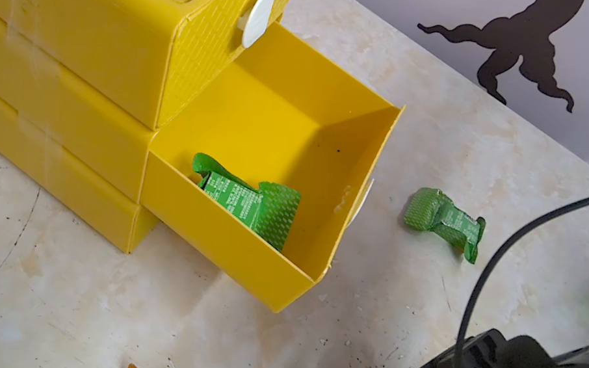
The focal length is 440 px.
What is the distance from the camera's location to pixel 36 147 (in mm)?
302

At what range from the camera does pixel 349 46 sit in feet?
2.202

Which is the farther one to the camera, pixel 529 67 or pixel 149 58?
pixel 529 67

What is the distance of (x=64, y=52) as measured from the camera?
229 millimetres

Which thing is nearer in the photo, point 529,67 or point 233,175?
point 233,175

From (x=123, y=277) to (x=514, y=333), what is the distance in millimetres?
382

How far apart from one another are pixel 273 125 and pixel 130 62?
0.634ft

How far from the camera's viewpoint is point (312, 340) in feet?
1.263

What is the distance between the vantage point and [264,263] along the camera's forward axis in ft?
0.867

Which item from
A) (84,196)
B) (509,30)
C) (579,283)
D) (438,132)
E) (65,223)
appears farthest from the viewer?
(509,30)

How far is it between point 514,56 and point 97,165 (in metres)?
0.708

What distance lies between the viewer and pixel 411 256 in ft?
1.601

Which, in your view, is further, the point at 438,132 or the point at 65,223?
the point at 438,132

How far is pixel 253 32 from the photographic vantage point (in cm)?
28.9

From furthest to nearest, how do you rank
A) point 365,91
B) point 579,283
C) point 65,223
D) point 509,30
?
point 509,30 → point 579,283 → point 365,91 → point 65,223

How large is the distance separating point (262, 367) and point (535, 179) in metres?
0.470

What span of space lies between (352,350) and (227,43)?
0.266 metres

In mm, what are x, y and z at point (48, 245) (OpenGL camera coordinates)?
(-203, -48, -325)

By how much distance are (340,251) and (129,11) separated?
31.7cm

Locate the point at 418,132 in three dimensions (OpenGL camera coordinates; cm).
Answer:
(15.1, 6.1, -61.8)

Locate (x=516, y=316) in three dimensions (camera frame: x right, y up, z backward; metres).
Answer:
(0.214, -0.126, -0.500)

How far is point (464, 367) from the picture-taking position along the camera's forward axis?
298 mm

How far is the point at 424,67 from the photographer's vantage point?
0.718m
